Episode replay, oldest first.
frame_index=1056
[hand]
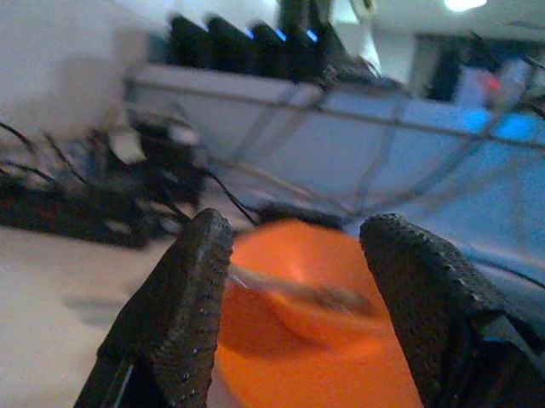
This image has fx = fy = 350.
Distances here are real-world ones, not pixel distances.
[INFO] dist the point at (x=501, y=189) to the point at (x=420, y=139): 136 millimeters
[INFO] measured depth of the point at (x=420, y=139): 521 millimeters
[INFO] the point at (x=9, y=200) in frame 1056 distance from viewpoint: 410 millimeters
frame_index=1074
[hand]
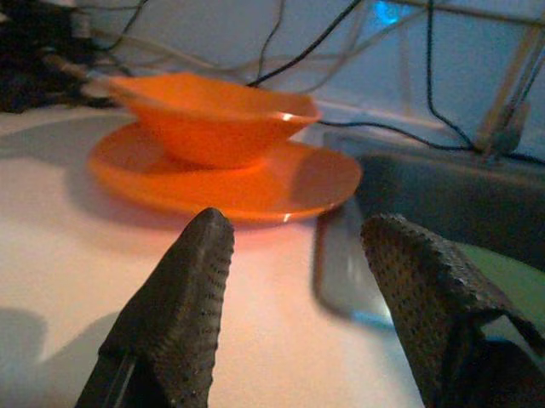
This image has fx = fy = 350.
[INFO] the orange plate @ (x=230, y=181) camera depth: 298 millimeters
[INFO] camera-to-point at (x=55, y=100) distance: 441 millimeters
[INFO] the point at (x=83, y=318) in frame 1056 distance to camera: 273 millimeters
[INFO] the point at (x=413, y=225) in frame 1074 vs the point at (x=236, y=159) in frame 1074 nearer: the point at (x=413, y=225) in frame 1074
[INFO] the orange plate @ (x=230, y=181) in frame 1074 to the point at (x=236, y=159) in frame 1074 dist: 22 millimeters
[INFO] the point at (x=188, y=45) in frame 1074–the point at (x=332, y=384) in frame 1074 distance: 584 millimeters
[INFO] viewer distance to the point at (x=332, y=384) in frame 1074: 139 millimeters
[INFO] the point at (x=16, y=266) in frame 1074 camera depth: 171 millimeters
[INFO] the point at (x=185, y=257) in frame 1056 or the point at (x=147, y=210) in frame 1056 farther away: the point at (x=147, y=210) in frame 1056
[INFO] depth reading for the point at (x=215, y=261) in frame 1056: 84 millimeters
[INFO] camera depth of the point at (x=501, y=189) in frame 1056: 494 millimeters
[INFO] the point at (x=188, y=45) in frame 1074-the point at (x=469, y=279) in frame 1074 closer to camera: the point at (x=469, y=279) in frame 1074
